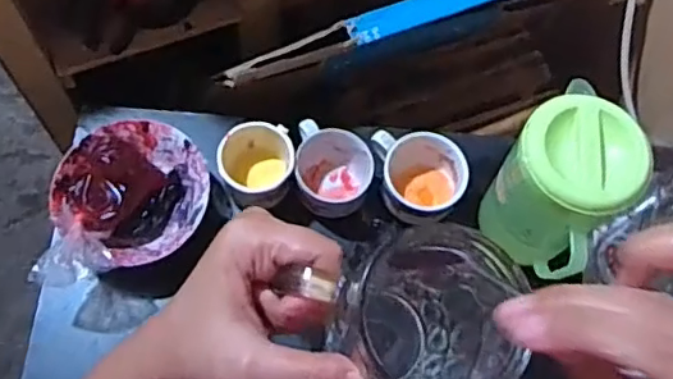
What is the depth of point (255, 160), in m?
0.724
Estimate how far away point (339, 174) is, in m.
0.736
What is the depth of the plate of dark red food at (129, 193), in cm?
74.0
